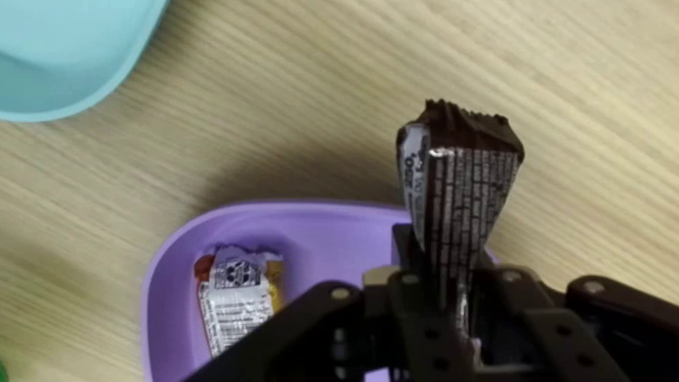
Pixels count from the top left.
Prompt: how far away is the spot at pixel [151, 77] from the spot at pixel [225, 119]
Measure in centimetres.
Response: 3.8 centimetres

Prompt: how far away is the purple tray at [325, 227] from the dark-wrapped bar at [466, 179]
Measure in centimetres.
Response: 13.1 centimetres

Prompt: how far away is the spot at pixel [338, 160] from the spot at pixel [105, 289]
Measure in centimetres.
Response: 14.8 centimetres

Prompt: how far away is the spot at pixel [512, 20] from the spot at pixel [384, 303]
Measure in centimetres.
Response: 15.4 centimetres

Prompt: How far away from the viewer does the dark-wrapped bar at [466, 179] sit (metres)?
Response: 0.131 metres

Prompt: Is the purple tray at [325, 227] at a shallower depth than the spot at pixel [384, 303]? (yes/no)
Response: No

